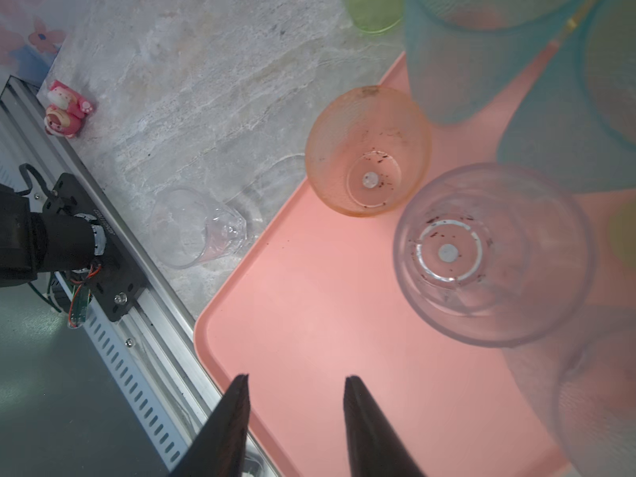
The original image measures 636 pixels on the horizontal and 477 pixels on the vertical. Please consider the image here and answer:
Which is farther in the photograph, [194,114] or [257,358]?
[194,114]

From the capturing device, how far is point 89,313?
1.067ft

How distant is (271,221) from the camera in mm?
251

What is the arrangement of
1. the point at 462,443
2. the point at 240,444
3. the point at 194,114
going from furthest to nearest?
the point at 194,114 → the point at 462,443 → the point at 240,444

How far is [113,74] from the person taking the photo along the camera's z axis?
12.89 inches

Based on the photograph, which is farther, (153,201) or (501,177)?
(153,201)

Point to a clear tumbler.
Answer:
[493, 253]

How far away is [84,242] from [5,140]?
28.1cm

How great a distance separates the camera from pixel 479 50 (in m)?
0.12

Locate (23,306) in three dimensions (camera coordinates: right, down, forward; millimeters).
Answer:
(-437, 94, 362)

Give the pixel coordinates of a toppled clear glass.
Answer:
(193, 227)

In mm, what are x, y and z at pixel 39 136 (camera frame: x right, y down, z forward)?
(-409, -141, 361)

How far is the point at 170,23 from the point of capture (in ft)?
1.00

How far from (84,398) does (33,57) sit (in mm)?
492

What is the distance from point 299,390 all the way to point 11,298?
0.47 metres

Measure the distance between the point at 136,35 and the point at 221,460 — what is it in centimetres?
43.7

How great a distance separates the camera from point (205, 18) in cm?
29.2

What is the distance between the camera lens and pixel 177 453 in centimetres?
28.6

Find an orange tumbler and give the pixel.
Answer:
(367, 150)

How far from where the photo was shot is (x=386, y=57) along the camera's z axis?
24.2 cm
